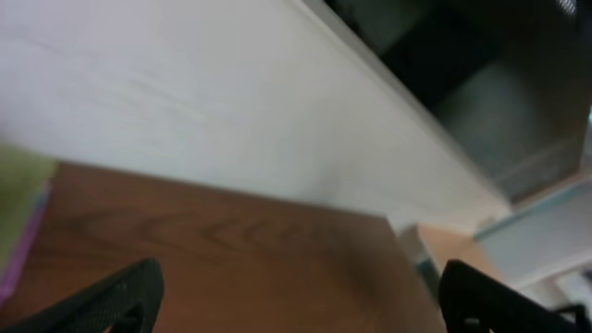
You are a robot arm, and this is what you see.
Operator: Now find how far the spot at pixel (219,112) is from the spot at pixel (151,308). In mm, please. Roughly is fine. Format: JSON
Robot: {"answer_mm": 431}
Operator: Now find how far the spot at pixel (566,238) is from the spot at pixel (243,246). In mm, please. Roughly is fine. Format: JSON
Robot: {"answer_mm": 1915}
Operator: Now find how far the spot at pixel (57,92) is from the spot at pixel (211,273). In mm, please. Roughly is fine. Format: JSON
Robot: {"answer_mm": 333}
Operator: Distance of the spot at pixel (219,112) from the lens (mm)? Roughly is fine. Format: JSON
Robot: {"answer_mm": 490}
